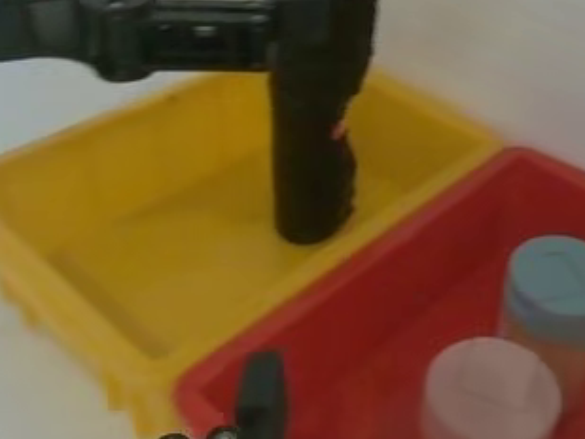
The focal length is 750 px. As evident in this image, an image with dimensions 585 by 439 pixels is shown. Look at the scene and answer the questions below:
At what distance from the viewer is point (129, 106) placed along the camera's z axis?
17.58 inches

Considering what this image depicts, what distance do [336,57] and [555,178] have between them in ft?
0.453

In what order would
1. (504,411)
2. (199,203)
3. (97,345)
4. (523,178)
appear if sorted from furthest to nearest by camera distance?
(199,203)
(523,178)
(97,345)
(504,411)

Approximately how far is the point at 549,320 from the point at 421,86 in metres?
0.208

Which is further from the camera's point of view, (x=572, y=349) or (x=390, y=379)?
(x=390, y=379)

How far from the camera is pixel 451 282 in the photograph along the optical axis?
1.336ft

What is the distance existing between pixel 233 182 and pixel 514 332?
0.765 ft

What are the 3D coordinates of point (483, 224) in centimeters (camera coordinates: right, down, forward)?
(10.7, 0.3, 40.7)

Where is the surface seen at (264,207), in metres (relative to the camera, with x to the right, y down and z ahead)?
(-0.016, -0.008, 0.474)

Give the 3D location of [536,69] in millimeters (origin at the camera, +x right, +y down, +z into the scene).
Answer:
(135, -84, 396)

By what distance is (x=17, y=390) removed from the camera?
0.378 meters

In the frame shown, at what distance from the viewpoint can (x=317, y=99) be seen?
36.4 centimetres

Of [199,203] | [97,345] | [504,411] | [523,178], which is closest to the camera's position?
[504,411]

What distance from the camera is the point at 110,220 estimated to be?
1.542 ft

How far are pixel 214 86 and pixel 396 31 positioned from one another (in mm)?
118

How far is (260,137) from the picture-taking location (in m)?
0.511

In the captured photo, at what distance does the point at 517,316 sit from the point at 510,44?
0.168 m

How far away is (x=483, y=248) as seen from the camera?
0.417 m

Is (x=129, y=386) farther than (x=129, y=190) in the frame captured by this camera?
No

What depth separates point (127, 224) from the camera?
0.469 m

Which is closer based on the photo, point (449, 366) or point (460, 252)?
point (449, 366)

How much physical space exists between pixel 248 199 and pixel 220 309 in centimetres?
9.0

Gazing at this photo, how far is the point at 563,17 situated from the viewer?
371 millimetres
